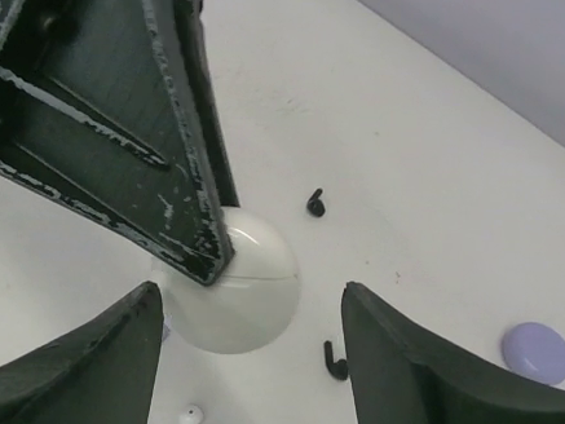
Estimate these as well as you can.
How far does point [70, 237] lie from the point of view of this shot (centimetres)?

40.0 centimetres

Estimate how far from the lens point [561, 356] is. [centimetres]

38.1 centimetres

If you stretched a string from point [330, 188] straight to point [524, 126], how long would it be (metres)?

0.265 metres

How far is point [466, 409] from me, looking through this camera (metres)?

0.065 metres

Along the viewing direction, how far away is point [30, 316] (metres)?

0.353 metres

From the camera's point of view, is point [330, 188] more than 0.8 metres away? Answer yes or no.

No

